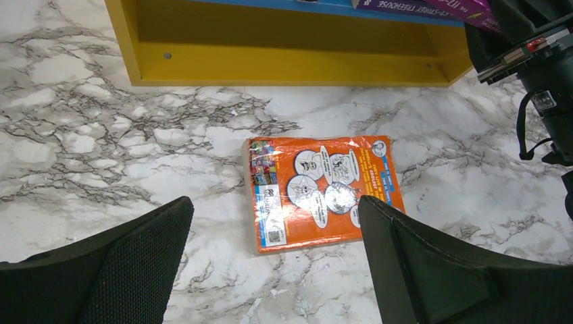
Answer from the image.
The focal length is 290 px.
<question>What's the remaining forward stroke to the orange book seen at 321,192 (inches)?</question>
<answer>4.6 inches along the approach axis.</answer>
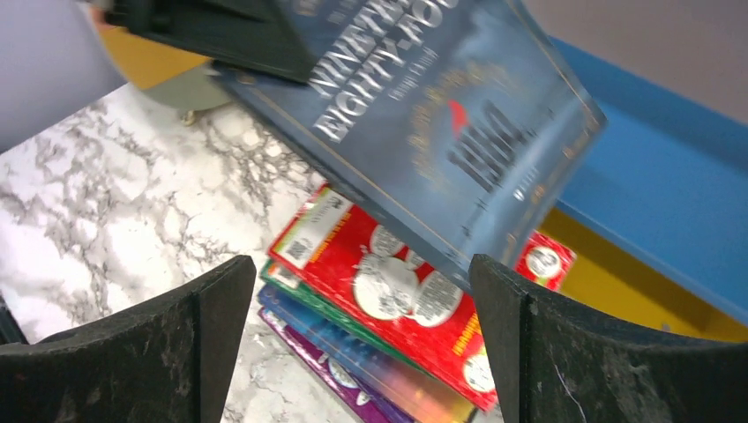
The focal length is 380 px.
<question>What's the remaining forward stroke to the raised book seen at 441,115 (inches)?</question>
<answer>4.1 inches along the approach axis.</answer>
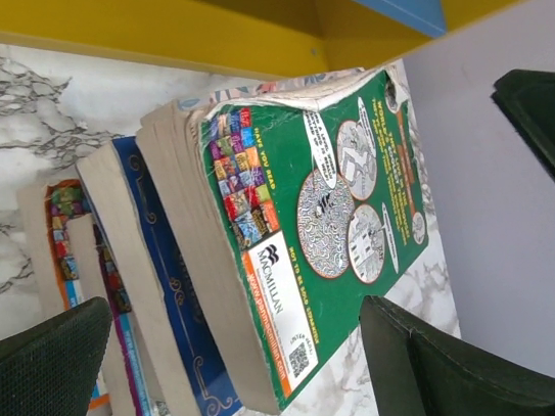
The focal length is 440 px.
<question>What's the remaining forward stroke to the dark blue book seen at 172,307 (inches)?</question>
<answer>1.2 inches along the approach axis.</answer>
